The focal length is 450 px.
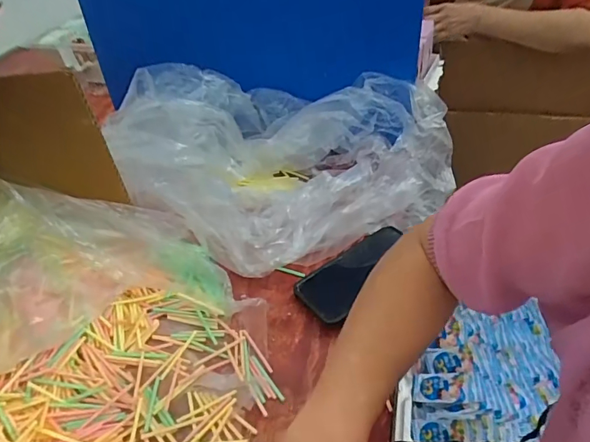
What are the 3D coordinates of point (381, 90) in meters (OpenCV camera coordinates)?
(0.129, -0.194, 0.666)

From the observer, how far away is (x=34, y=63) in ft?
3.343

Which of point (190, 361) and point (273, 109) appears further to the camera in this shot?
point (273, 109)

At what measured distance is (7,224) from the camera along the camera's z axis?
1.610 feet

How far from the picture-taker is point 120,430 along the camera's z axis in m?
0.429

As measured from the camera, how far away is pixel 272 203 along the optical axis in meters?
0.634

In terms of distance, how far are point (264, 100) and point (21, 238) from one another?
41.4 centimetres

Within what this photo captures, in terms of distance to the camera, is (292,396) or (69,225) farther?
(69,225)

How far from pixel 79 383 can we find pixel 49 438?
0.055 metres

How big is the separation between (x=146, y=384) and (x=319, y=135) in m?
0.414

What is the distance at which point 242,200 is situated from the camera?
0.648m

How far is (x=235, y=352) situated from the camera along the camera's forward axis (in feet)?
1.585

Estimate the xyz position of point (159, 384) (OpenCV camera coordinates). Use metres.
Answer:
(-0.143, 0.172, 0.469)

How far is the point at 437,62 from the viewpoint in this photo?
88.4 centimetres

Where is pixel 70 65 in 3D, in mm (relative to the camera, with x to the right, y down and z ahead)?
(-512, -354, 1018)

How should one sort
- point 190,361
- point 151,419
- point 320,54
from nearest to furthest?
point 151,419, point 190,361, point 320,54

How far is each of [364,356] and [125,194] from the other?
37.0cm

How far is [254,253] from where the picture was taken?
538mm

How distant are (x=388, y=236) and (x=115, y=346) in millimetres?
366

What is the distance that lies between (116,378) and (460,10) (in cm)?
97.4

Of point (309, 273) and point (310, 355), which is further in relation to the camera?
point (309, 273)

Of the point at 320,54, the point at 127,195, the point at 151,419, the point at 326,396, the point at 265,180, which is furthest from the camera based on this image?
the point at 265,180

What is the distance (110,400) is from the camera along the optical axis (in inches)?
17.72
